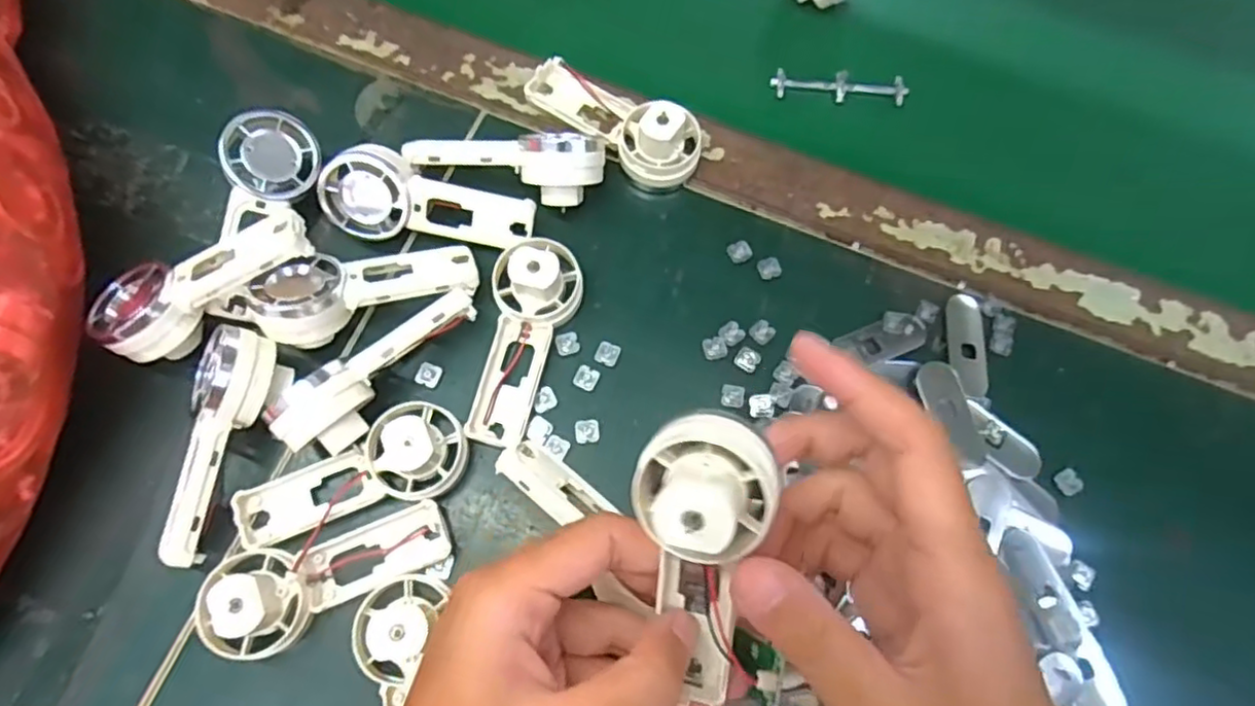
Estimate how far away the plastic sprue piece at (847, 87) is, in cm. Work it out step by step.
Endpoints: (769, 84), (909, 90)
Real span ~ 7.5 cm
Span in pixels = sqrt((909 - 769)**2 + (90 - 84)**2) = 140 px
Focal length ~ 690 px
Distance from the camera = focal length * real span / span in pixels = 690 * 7.5 / 140 = 37.0 cm
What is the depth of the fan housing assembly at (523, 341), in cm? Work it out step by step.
Endpoints: (545, 237), (509, 447)
Real span ~ 9.2 cm
Span in pixels = sqrt((545 - 509)**2 + (447 - 237)**2) = 213 px
Distance from the camera = focal length * real span / span in pixels = 690 * 9.2 / 213 = 29.8 cm
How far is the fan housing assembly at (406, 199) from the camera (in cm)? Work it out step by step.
Endpoints: (325, 165), (527, 238)
Real span ~ 9.7 cm
Span in pixels = sqrt((527 - 325)**2 + (238 - 165)**2) = 215 px
Distance from the camera = focal length * real span / span in pixels = 690 * 9.7 / 215 = 31.1 cm
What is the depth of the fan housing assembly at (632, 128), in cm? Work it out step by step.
Endpoints: (547, 58), (695, 171)
Real span ~ 8.9 cm
Span in pixels = sqrt((695 - 547)**2 + (171 - 58)**2) = 186 px
Distance from the camera = focal length * real span / span in pixels = 690 * 8.9 / 186 = 33.0 cm
